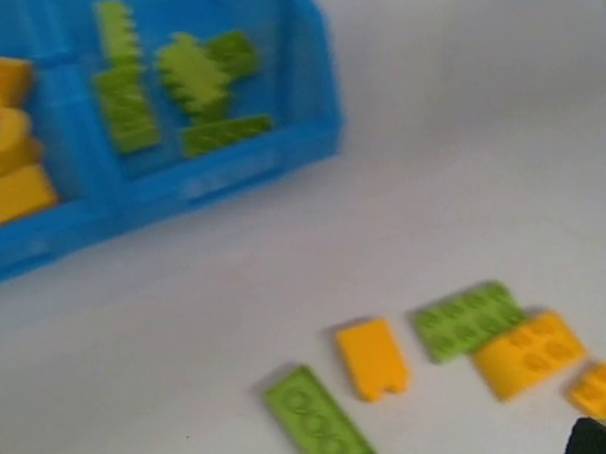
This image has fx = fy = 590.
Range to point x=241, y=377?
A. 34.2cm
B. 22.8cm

A

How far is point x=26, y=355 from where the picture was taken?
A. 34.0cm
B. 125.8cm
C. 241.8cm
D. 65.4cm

A

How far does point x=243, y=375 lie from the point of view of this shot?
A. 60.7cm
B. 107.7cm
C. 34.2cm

C

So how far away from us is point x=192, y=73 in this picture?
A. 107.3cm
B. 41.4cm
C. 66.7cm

B

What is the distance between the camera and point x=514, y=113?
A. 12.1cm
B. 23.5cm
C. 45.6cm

C

